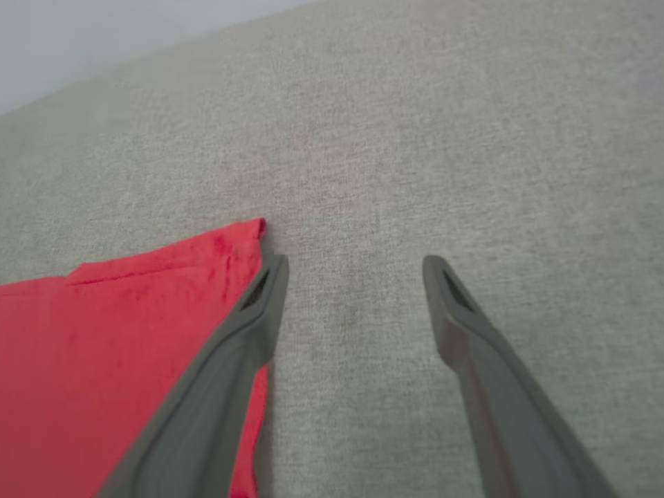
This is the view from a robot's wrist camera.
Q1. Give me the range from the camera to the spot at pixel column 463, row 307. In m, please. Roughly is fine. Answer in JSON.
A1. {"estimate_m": 0.08}

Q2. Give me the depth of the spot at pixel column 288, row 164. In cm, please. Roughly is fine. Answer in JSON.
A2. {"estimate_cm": 19}

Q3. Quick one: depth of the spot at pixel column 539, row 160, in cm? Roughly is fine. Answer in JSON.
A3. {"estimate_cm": 15}

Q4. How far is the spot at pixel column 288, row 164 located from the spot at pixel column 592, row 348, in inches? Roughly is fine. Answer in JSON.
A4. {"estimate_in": 6}

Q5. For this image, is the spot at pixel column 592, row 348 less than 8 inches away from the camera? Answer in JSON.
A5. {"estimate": true}

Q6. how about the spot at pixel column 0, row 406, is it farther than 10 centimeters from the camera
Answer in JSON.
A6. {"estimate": true}

